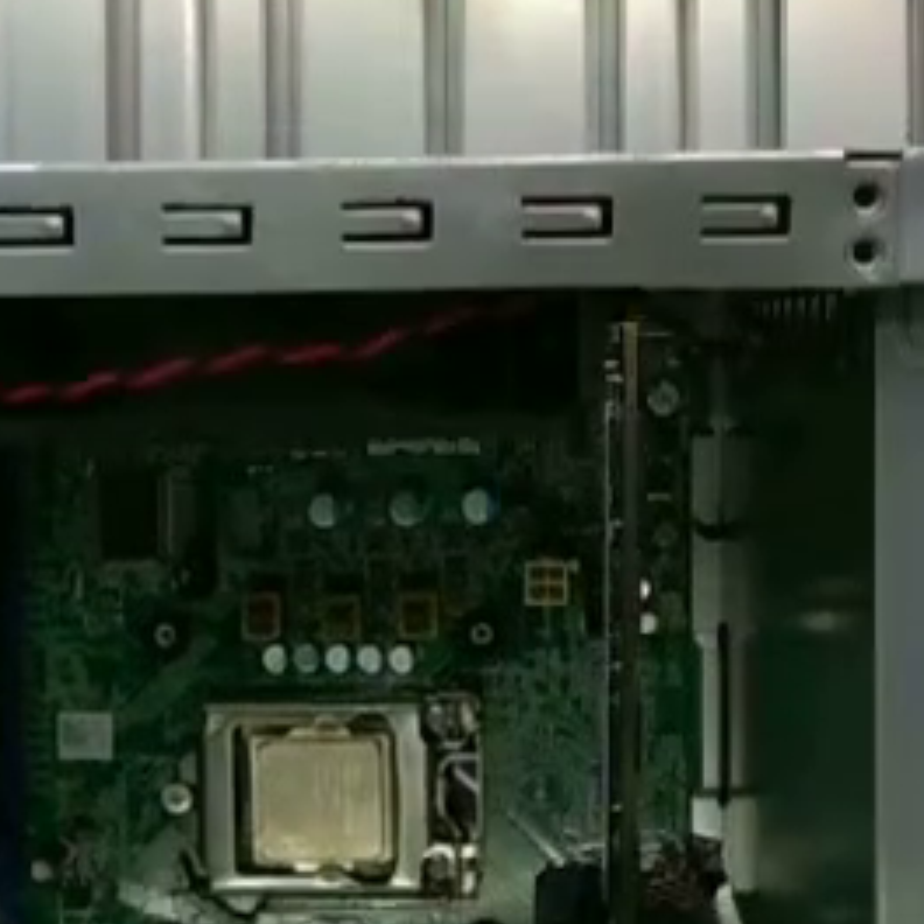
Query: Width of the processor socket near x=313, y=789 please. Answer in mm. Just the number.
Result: 52
